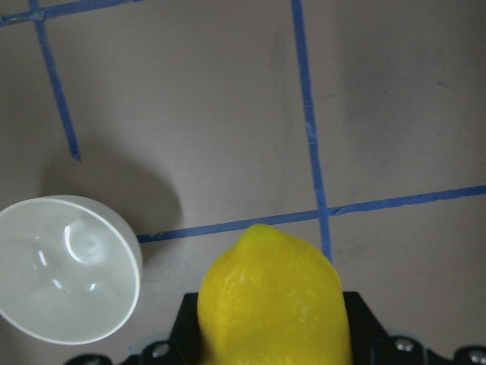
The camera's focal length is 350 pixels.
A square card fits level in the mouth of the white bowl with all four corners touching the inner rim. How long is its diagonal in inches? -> 5.5 in.
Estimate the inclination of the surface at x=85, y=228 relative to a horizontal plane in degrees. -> 2°.
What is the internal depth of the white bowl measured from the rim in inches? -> 2.7 in.
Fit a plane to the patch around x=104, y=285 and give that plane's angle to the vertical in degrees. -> 29°.
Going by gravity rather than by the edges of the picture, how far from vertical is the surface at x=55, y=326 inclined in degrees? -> 19°.
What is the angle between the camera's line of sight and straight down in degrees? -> 16°.
